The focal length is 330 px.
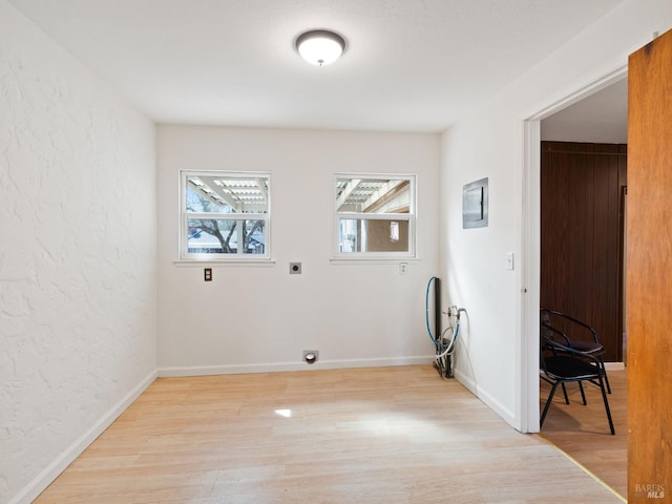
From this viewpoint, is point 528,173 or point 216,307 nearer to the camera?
point 528,173

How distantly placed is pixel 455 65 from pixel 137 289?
9.77ft

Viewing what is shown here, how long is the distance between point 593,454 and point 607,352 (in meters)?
2.00

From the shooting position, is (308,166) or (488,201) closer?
(488,201)

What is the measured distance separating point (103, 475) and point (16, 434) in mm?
515

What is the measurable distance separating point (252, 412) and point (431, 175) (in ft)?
9.29

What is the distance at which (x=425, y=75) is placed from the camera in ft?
7.41

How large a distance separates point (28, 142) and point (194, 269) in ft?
5.73

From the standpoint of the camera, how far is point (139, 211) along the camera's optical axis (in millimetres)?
2854

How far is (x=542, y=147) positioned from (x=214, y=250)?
11.7 feet

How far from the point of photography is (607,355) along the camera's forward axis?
3.51 meters

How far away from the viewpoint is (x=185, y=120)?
10.1ft

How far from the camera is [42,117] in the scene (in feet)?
5.79

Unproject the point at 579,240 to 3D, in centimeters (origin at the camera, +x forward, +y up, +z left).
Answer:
(346, 12, -256)

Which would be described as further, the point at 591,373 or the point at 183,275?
the point at 183,275

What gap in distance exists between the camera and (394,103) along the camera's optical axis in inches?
107

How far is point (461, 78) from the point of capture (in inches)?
90.7

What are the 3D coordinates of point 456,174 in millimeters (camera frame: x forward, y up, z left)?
(3186, 748, -1165)

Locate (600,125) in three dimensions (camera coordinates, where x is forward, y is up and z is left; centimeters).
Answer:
(300, 115, -241)

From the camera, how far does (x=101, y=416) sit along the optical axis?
89.2 inches

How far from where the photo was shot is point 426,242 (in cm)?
355

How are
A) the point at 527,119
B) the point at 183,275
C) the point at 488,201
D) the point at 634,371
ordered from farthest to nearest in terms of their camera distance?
1. the point at 183,275
2. the point at 488,201
3. the point at 527,119
4. the point at 634,371

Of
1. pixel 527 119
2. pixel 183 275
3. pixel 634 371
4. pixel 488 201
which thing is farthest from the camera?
pixel 183 275
